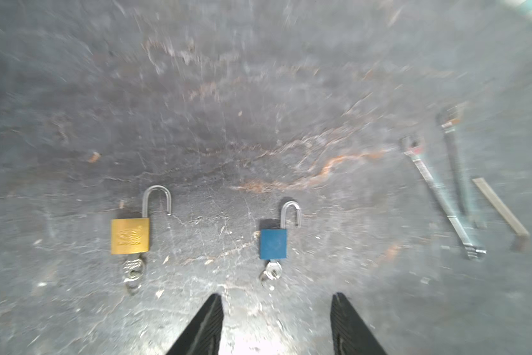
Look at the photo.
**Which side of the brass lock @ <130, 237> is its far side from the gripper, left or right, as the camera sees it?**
left

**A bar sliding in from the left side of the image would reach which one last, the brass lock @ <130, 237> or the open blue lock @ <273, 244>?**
the open blue lock

